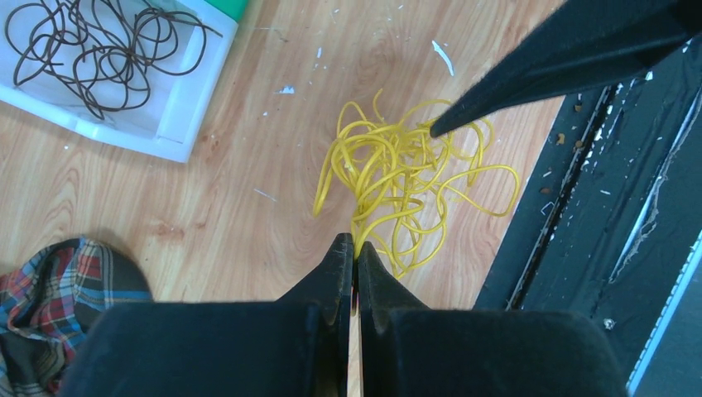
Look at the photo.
(1) Now find how far the surface at (70,343) is from the surface at (137,334).
Solution: 36.8 centimetres
(2) Determine the distance from the surface at (632,334) to the surface at (588,19).
Solution: 34.0 centimetres
(3) depth of the surface at (333,302)
Solution: 8.3 centimetres
(4) From the camera's point of view, is the surface at (310,34) more than 40 centimetres away?
Solution: no
(5) Quick one: the surface at (588,19) or the surface at (137,334), which is farther out from the camera?
Solution: the surface at (588,19)
